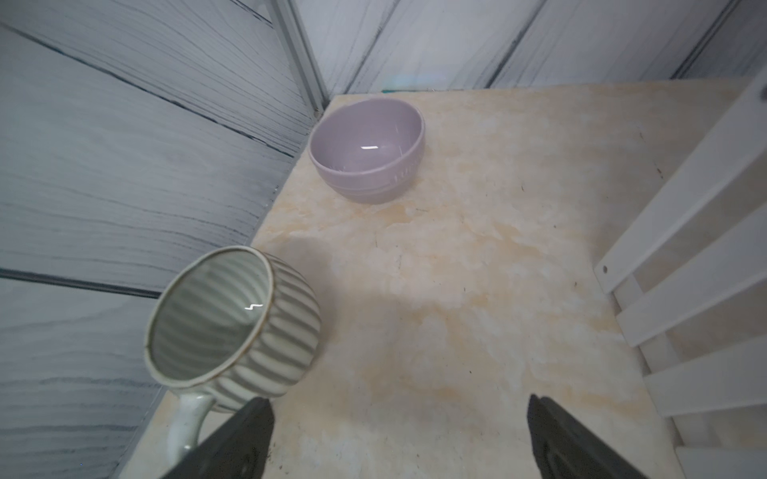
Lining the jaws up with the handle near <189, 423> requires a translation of 0.103 meters to the left and 0.047 meters down.
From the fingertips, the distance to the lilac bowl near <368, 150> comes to 0.271 meters.
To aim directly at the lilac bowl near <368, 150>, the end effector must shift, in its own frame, up.
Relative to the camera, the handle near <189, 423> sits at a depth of 0.136 meters.
